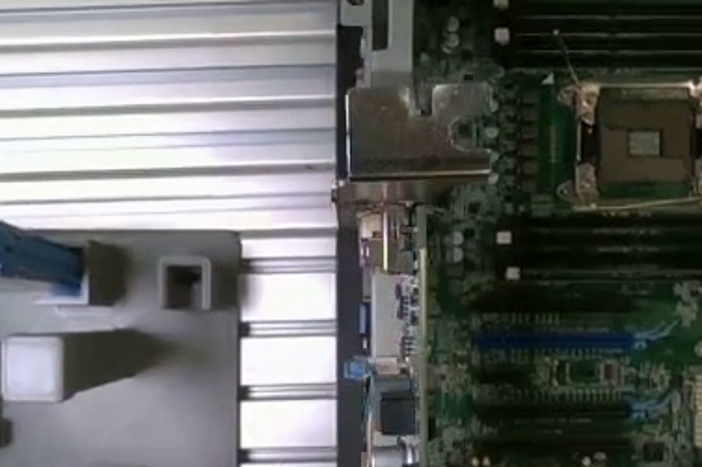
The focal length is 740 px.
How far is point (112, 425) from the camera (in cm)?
45.5
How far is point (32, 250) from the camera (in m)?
0.354
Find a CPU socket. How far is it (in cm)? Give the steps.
Position in the image: (652, 142)
Edge pixels: (645, 84), (649, 199)
Span in the image = √((649 − 645)² + (199 − 84)²) = 115 px
Physical span ≈ 6.7 cm
Distance = focal length × physical span / span in the image = 740 × 6.7 / 115 = 43.1 cm
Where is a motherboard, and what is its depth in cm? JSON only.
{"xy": [656, 304], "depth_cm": 43.1}
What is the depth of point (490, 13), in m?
0.423
